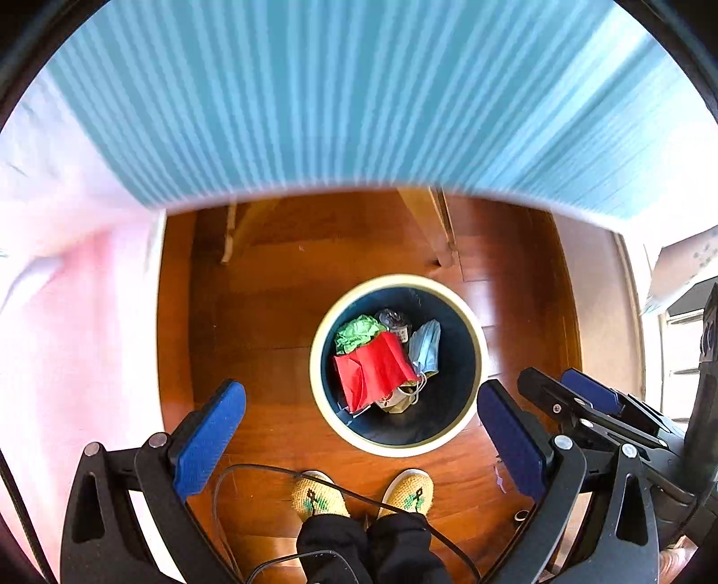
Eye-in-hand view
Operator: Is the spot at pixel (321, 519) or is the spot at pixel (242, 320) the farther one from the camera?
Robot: the spot at pixel (242, 320)
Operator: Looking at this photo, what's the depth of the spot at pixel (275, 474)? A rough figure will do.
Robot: roughly 500 millimeters
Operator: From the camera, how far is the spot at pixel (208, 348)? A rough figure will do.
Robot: roughly 528 millimeters
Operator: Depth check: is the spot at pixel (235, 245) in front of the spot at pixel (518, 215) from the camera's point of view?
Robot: yes
